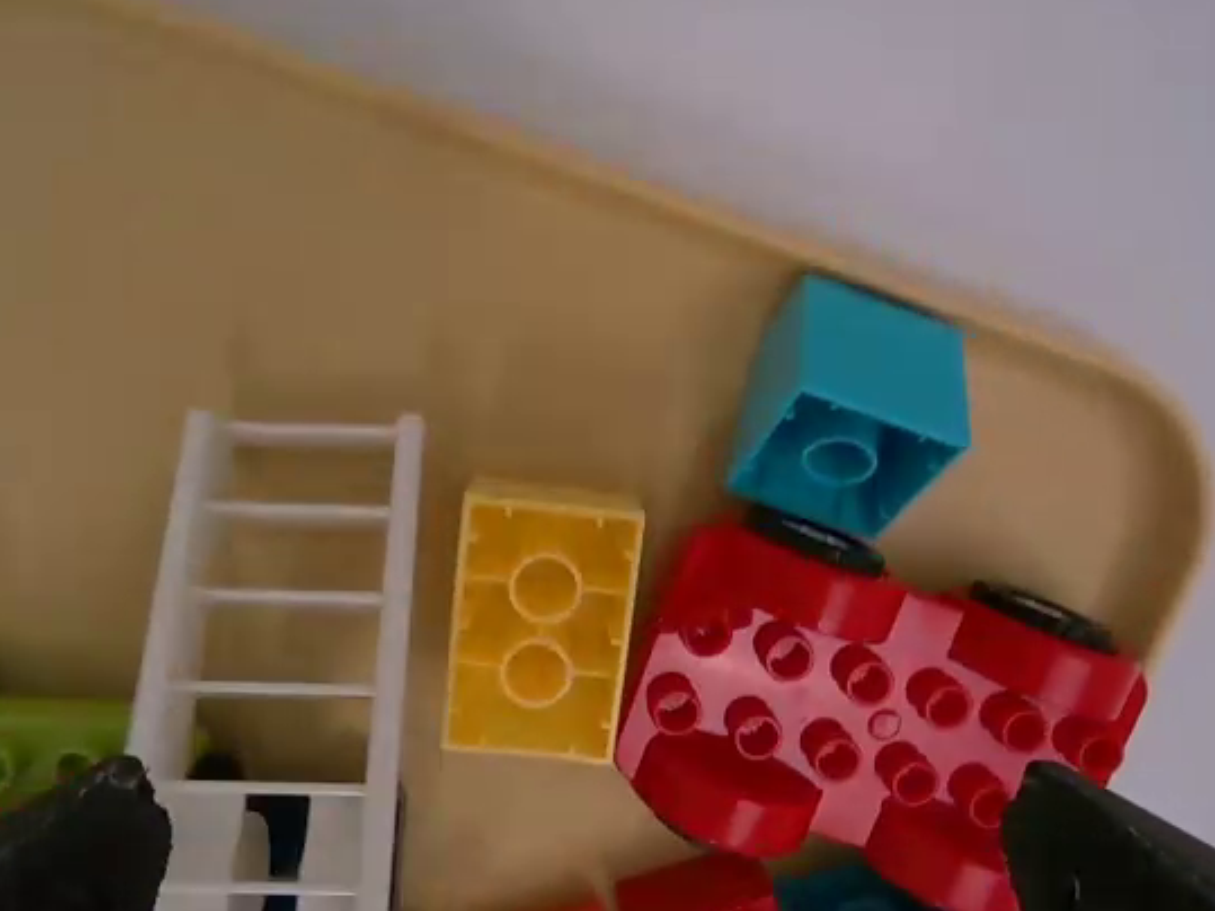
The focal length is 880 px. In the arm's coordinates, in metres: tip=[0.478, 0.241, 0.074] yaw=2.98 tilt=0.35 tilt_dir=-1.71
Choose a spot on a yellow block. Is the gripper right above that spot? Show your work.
Yellow block: at (539, 625)
Going straight down, the gripper lands at: (582, 636)
Offset right in the image ≈ -0.008 m
Offset up in the image ≈ 0.002 m
Image right, in the arm's axes = (cos(yaw), sin(yaw)) = (cos(2.98), sin(2.98)) = (-0.987, 0.161)
Image up, in the arm's axes = (-sin(yaw), cos(yaw)) = (-0.161, -0.987)
Move = offset right × image right + offset up × image up = -0.008 × (-0.987, 0.161) + 0.002 × (-0.161, -0.987) = (0.008, -0.003) m
Target = tip + move = (0.478, 0.241) + (0.008, -0.003) = (0.486, 0.238) m
Length of the move = √(0.008² + (-0.003)²) = 0.009 m
Lined up (within 0.02 m)? 0.009 < 0.02, so yes
